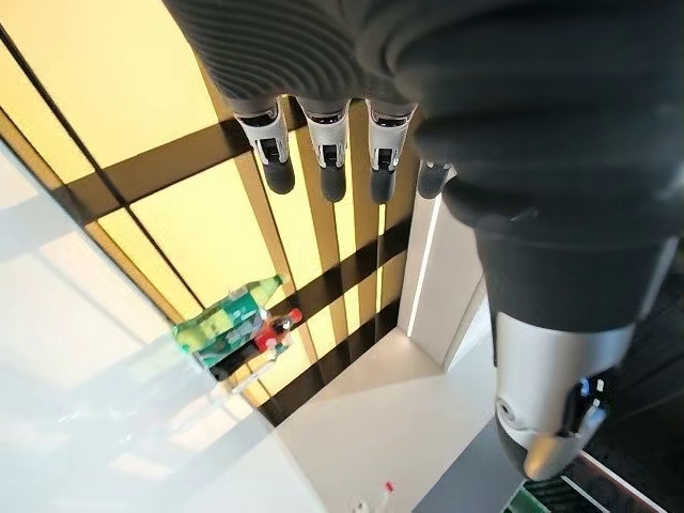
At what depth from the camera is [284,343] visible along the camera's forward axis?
85.7 centimetres

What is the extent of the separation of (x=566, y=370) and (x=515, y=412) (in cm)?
2.6

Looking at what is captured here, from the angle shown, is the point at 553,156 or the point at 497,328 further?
the point at 497,328

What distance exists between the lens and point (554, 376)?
82 millimetres

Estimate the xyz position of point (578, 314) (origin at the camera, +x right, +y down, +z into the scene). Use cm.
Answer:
(4.8, 0.8, 7.0)

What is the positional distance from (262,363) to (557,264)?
2.764 feet

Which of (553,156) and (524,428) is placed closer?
(553,156)

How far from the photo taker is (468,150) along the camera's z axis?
6.2 cm

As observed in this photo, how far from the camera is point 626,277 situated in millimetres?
63

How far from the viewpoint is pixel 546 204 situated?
60mm

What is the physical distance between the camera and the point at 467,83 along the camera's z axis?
0.180 ft

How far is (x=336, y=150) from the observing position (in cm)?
16.3

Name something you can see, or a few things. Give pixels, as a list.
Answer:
- green bottles (226, 317)
- red-capped bottle (279, 328)

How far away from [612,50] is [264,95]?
76 millimetres

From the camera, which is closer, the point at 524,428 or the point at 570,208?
the point at 570,208

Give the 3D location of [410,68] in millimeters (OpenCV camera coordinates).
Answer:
(11, -37, 60)

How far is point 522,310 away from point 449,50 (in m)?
0.054

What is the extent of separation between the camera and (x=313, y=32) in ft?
0.216
